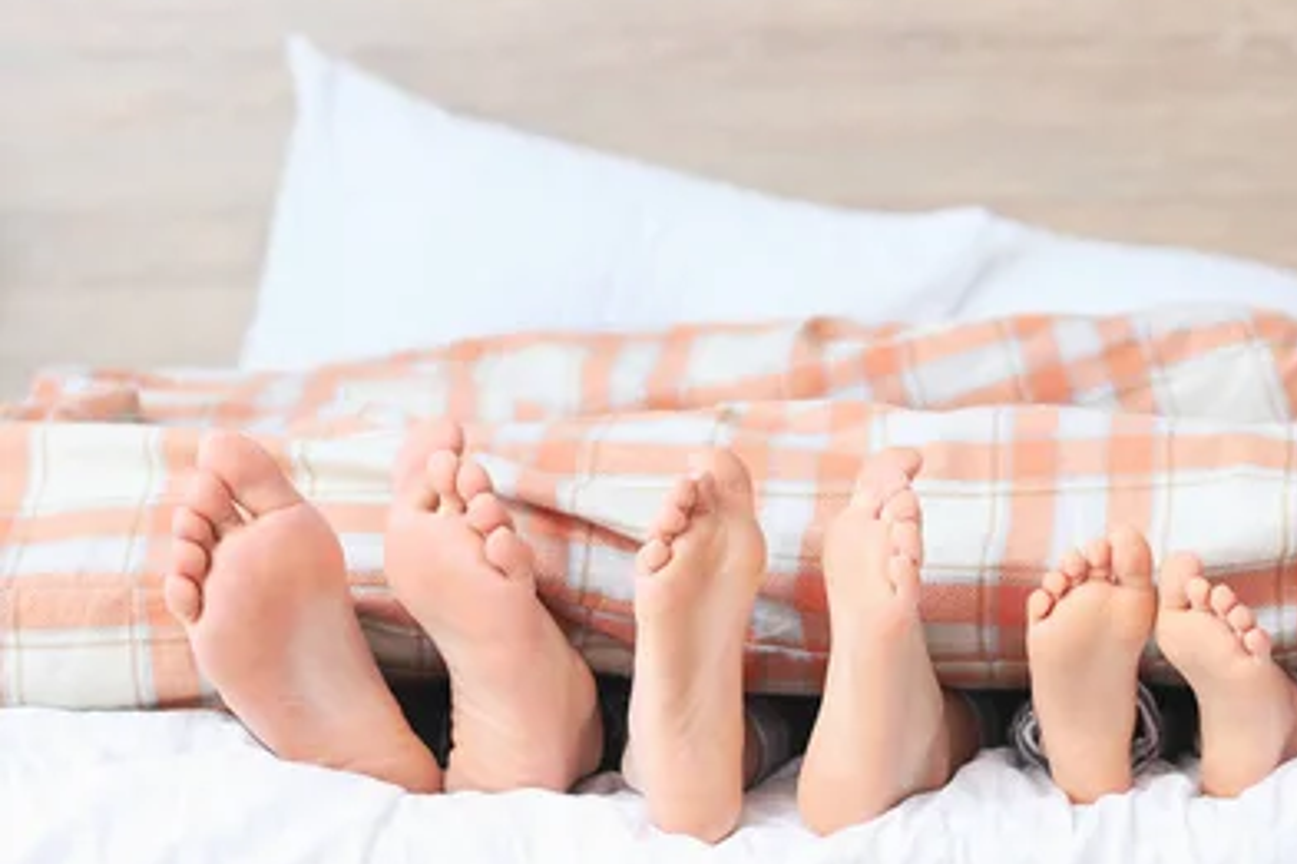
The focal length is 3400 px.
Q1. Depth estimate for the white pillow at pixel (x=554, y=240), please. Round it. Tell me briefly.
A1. The camera is separated from the white pillow at pixel (x=554, y=240) by 293cm.

